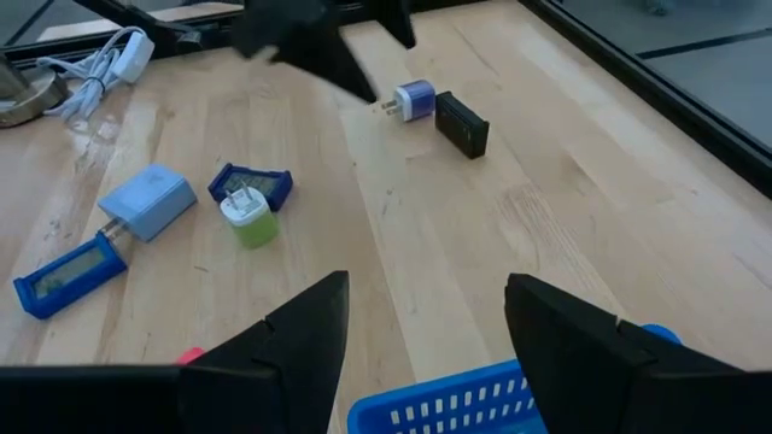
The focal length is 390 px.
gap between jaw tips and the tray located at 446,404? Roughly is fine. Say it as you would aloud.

Ninety-seven millimetres.

